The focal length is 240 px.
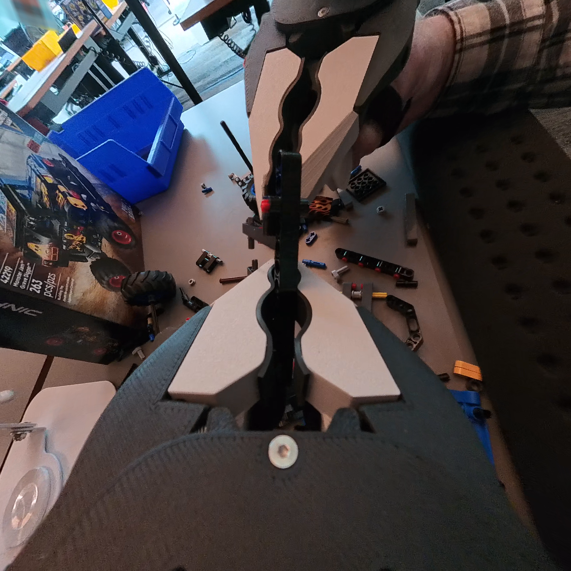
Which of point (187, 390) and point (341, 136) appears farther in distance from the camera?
point (341, 136)

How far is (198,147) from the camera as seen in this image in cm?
44.3

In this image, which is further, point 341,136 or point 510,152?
point 510,152

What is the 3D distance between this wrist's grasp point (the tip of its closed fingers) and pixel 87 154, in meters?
0.384

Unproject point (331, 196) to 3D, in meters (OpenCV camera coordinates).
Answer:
(0.052, -0.101, 0.270)

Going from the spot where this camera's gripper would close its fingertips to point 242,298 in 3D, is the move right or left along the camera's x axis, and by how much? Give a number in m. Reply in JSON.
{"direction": "left", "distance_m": 0.018}

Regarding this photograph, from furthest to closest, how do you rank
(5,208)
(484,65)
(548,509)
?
(5,208)
(484,65)
(548,509)

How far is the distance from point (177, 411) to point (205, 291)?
236 mm

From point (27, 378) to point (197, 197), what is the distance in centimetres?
36.5

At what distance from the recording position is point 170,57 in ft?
3.649

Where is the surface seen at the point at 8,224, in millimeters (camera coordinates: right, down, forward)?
(-242, -53, 209)

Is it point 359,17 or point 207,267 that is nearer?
point 359,17

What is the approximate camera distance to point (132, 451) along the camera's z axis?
53 mm

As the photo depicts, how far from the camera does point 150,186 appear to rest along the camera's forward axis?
0.410 metres

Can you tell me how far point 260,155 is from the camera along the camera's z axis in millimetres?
127

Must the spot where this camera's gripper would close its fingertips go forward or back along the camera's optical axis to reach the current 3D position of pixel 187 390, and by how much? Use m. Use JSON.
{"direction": "back", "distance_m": 0.087}

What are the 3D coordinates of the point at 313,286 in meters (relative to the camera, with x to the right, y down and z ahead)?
(0.013, 0.000, 0.106)

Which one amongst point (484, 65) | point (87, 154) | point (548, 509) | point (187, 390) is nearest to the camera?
point (187, 390)

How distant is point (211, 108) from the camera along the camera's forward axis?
493mm

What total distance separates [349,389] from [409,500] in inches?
0.98

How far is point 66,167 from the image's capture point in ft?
1.036

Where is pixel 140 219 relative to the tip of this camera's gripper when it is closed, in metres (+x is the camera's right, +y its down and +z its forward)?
(-0.251, -0.098, 0.261)

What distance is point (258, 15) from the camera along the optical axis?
44.96 inches

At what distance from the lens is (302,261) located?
244 mm

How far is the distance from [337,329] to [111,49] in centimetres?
336.8

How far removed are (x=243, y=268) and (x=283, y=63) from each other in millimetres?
184

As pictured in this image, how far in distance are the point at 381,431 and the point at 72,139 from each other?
75.8 cm
